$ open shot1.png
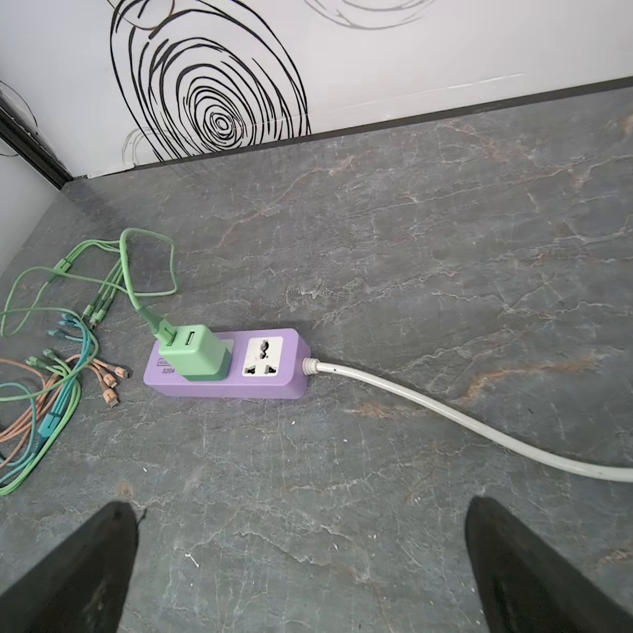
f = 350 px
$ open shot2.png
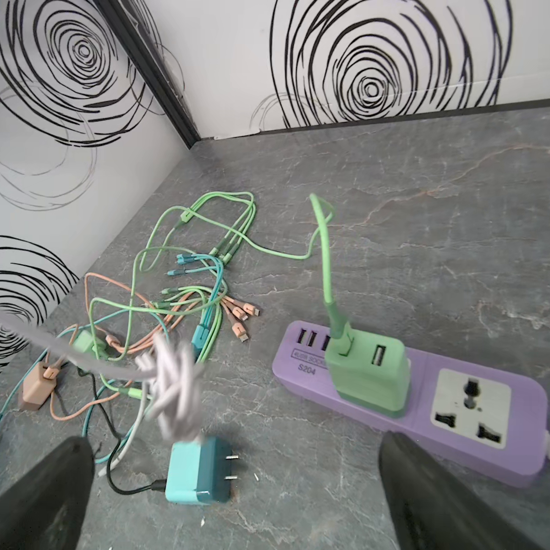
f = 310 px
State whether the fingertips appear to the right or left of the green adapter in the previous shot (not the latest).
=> right
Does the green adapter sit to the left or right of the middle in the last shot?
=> right
